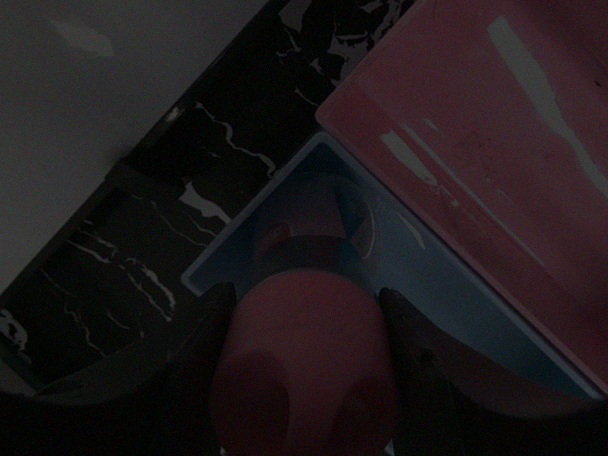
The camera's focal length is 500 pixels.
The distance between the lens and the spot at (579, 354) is 167 mm.
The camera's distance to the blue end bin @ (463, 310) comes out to 232 mm.
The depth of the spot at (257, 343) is 106 mm.
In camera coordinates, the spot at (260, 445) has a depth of 105 mm.
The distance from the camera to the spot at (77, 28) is 161 mm.
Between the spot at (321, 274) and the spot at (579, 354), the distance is 104 mm.
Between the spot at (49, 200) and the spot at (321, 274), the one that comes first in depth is the spot at (321, 274).
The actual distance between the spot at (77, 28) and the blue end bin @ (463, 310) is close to 193 mm.
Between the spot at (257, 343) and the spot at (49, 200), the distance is 146 mm.
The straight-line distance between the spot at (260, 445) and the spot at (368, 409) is 24 mm.
